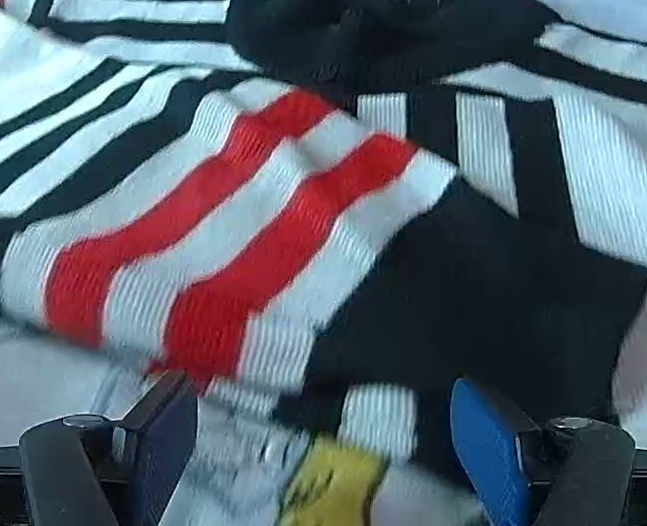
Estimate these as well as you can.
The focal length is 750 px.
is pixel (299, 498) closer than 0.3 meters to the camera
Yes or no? Yes
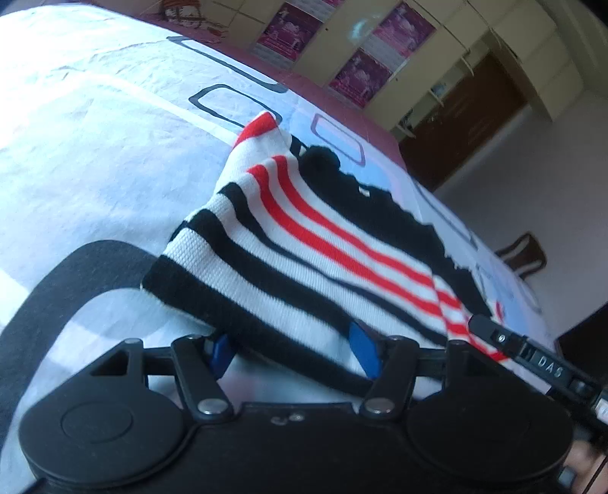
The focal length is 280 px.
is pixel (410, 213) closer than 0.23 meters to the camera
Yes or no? No
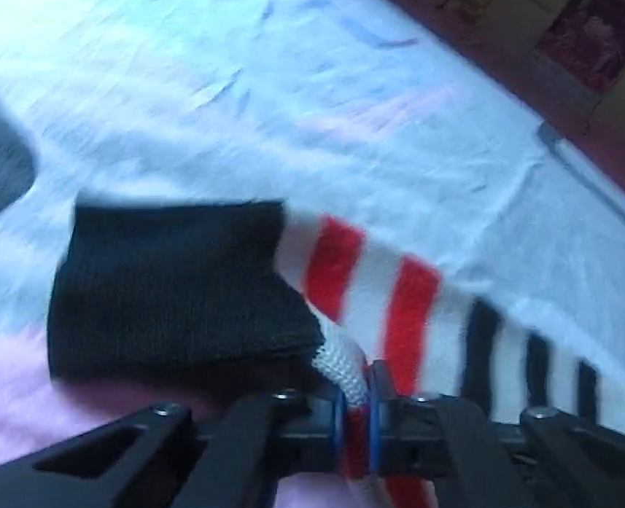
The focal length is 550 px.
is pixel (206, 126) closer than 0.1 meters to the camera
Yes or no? No
